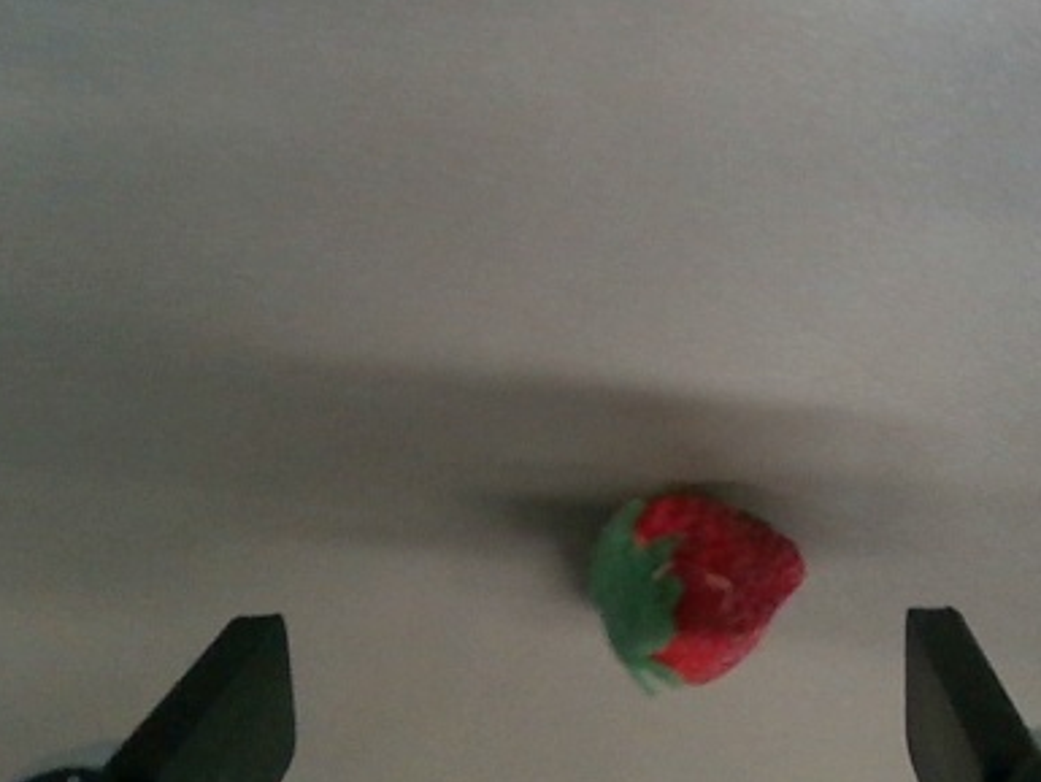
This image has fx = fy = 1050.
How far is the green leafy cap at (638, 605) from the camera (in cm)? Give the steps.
Real size ≈ 2.9 cm
Opposite edges: (638, 501), (638, 677)
Size in the image = 677 − 501 = 176 px
Depth = focal length × real size ÷ size in the image = 1050 × 2.9 ÷ 176 = 17.3 cm
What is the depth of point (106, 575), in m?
0.198
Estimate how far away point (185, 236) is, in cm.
17.6
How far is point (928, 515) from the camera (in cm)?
19.4
